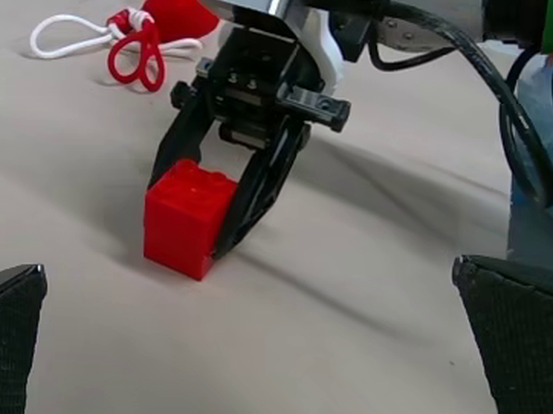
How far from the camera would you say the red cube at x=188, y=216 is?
Roughly 252 mm.

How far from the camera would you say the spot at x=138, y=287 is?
Roughly 253 mm.

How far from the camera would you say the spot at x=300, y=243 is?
Roughly 305 mm.

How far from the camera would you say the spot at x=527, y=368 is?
Roughly 83 mm.

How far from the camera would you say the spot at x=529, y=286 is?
Roughly 85 mm.

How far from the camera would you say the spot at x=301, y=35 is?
Roughly 270 mm.

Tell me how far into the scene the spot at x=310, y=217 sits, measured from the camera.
Approximately 326 mm.

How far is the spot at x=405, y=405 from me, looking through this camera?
About 227 mm.

